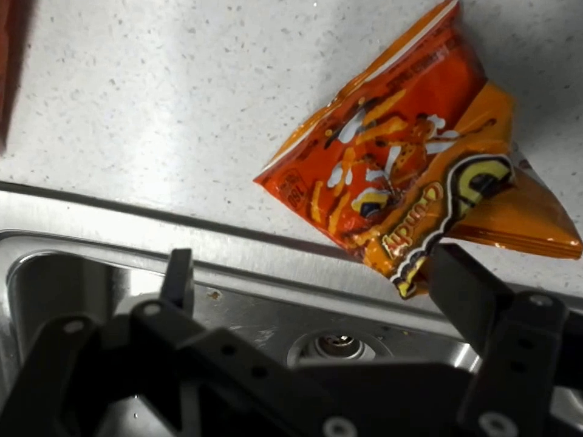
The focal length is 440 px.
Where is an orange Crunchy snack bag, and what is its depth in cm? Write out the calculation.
Location: (383, 170)
Edges: (331, 238), (481, 67)
Size in pixels = √((481 - 331)² + (238 - 67)²) = 227 px
Physical size ≈ 9.3 cm
Distance from the camera = focal length · physical size / size in pixels = 440 · 9.3 / 227 = 18.0 cm
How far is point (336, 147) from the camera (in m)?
0.204
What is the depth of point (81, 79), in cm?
24.3
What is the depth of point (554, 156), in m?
0.216
